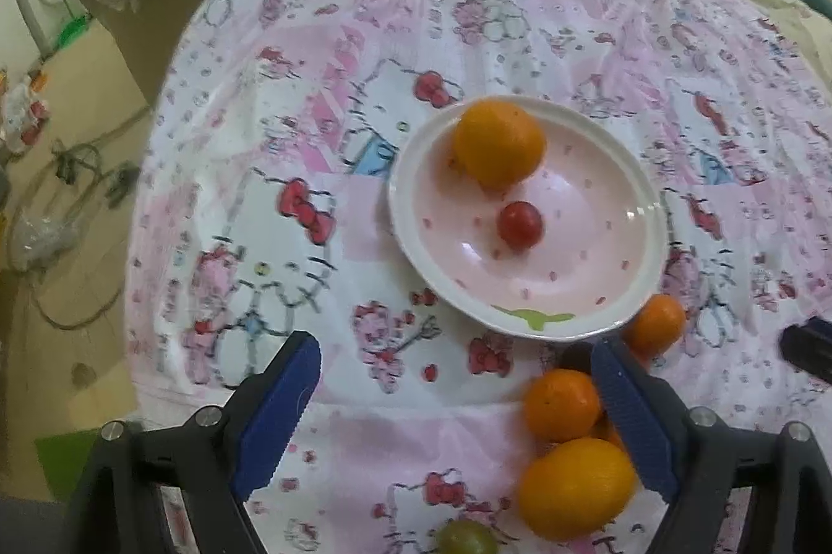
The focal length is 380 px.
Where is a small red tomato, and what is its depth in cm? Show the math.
Location: (519, 222)
Edges: (506, 206), (534, 244)
Apparent size = √((534 - 506)² + (244 - 206)²) = 47 px
True size ≈ 3.1 cm
Depth = focal length × true size / apparent size = 380 × 3.1 / 47 = 25.1 cm
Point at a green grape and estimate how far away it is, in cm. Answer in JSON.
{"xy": [467, 546], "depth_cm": 14.1}
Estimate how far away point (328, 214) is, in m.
0.231
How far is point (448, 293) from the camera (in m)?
0.210
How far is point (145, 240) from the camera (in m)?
0.237
